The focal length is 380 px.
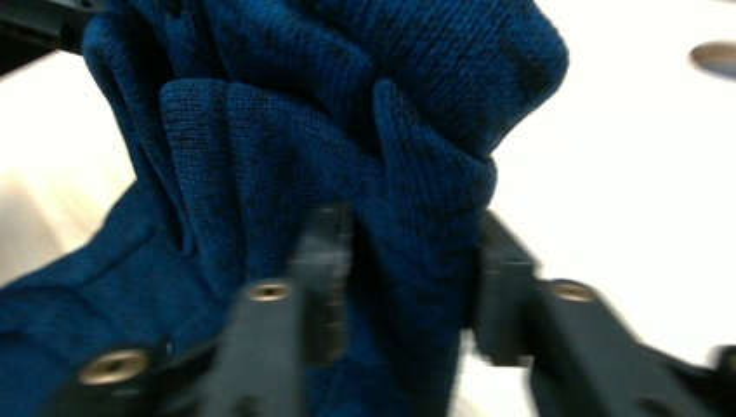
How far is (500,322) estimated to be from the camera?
2.84 inches

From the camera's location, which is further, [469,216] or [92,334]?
[92,334]

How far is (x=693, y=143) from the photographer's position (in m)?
0.220

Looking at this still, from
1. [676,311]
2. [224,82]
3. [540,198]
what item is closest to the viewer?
[224,82]

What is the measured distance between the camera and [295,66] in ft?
0.269

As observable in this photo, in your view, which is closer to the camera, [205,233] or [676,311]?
[205,233]

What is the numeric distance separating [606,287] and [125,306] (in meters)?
0.232

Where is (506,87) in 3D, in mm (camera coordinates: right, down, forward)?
(23, -20, 63)

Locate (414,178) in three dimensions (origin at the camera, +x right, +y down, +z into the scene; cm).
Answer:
(0.9, -0.6, 7.1)

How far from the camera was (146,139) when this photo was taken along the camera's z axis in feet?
0.386

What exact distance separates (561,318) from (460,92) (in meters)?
0.040

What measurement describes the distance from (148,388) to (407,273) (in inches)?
2.02

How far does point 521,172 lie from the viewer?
0.732 feet

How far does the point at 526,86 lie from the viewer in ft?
0.211

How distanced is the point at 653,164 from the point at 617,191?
0.032 metres

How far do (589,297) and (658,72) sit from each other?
0.916ft

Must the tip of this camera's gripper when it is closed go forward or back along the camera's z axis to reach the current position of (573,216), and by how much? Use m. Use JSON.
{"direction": "forward", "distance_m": 0.088}

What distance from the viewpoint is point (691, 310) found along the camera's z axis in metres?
0.164

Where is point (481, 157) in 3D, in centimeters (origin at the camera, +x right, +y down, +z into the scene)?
(2.2, -1.0, 7.2)

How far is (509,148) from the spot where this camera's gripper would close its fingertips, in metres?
0.154

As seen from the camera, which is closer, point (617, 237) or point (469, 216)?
point (469, 216)

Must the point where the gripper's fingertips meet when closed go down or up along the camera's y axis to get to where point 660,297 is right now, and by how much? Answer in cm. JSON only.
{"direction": "down", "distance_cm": 3.4}

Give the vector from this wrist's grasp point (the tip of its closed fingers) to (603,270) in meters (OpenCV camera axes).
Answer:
(0.105, 0.023, 0.068)

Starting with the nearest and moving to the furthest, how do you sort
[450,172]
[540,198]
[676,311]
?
1. [450,172]
2. [676,311]
3. [540,198]

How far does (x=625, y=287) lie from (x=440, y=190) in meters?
0.154

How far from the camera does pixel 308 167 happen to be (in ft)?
0.316

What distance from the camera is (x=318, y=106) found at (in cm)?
8.6
